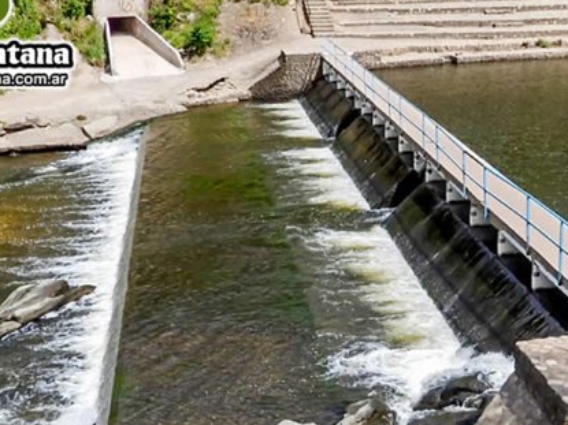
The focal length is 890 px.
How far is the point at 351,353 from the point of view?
1421cm

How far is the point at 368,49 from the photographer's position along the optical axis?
130 feet

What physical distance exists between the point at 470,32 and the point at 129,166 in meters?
21.8

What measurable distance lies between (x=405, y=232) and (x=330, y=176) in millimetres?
5741

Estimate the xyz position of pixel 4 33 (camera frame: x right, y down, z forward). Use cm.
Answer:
(-1090, -703, 3726)

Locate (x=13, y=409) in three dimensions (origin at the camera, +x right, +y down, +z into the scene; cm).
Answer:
(-409, 302, 1398)

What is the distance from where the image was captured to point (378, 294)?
16.3 metres

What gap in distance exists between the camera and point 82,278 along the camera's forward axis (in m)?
18.9

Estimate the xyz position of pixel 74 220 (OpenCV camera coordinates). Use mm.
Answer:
(-5120, 235, 22806)

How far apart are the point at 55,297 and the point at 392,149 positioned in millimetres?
9574

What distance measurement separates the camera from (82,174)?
27.0 metres

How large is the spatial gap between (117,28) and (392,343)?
29.1m

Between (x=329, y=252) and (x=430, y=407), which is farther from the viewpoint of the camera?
(x=329, y=252)

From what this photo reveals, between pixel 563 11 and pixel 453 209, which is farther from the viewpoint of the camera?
pixel 563 11

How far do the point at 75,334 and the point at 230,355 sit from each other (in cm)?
340

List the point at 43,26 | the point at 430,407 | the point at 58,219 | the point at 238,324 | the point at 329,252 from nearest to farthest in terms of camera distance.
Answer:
the point at 430,407 → the point at 238,324 → the point at 329,252 → the point at 58,219 → the point at 43,26

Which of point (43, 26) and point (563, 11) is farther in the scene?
point (563, 11)

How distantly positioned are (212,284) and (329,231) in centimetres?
353

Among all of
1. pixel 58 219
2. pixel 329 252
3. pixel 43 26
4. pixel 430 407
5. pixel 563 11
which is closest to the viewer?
pixel 430 407

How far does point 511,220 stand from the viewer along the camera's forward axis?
15077 mm

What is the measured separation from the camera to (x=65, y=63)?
3737 centimetres

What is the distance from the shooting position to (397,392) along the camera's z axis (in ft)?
42.5

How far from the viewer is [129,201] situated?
77.5 ft
